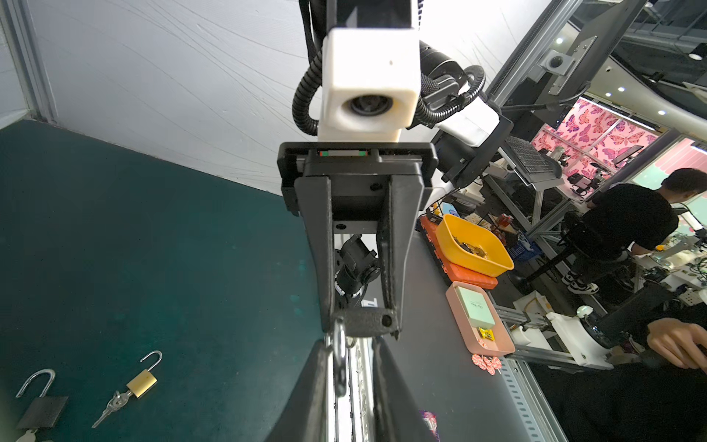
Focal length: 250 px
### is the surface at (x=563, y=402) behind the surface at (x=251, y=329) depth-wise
yep

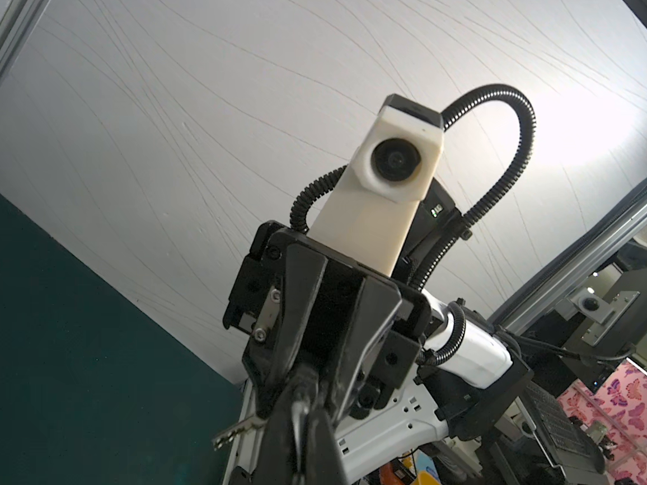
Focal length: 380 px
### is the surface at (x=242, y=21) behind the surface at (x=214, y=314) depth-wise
nope

